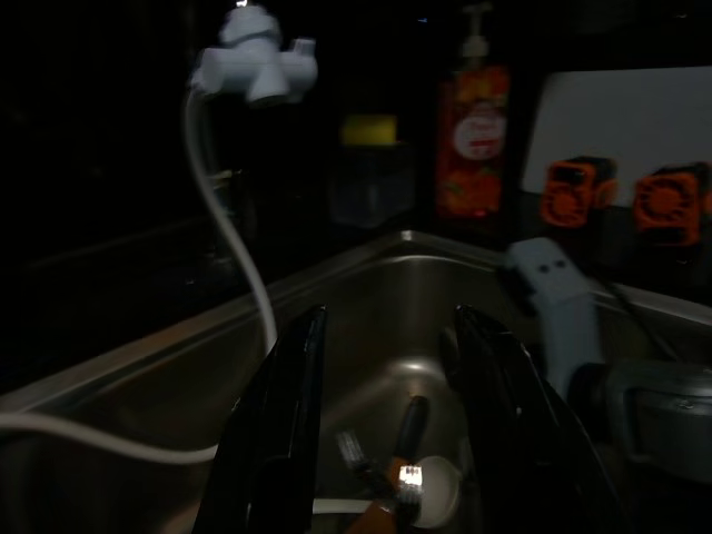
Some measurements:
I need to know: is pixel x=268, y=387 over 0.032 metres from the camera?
Yes
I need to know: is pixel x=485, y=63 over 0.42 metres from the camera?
Yes
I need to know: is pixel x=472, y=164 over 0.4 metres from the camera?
Yes
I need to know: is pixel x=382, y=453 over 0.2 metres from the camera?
Yes
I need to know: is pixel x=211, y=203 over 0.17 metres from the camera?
Yes
